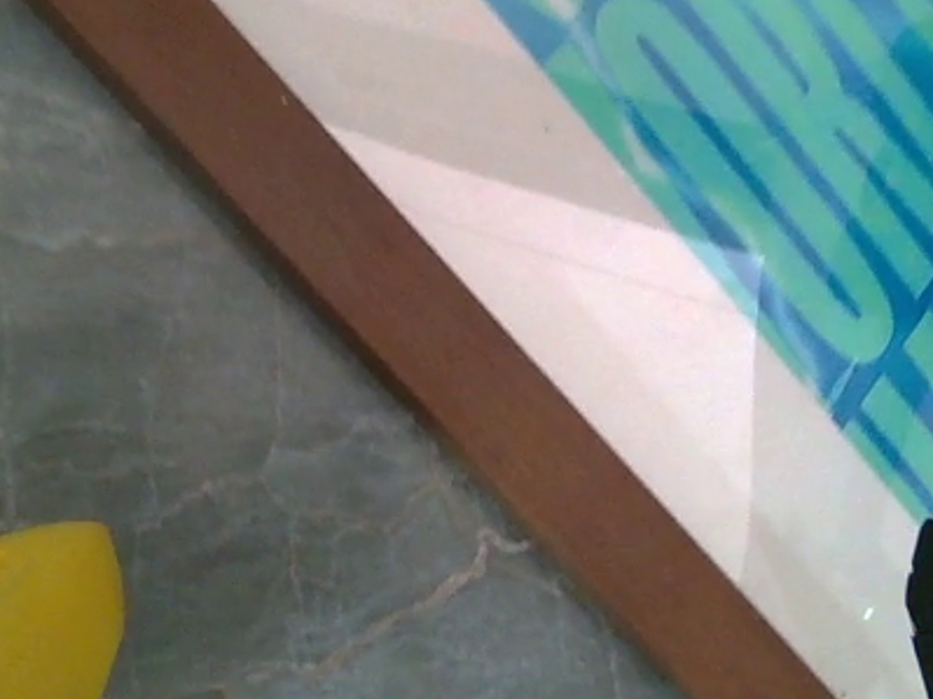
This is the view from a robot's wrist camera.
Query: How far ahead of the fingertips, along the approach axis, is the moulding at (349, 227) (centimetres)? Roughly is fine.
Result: 9
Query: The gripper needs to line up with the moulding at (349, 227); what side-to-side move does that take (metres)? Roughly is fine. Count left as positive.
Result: 0.03
